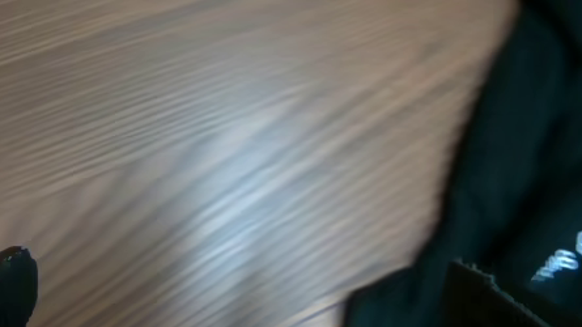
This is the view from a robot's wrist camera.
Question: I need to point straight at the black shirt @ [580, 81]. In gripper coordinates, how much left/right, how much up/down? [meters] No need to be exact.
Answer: Move 0.25 meters to the right and 0.04 meters down.

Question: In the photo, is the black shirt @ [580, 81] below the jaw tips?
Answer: No.

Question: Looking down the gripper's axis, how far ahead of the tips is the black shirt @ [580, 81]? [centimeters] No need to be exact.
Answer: Approximately 22 centimeters.

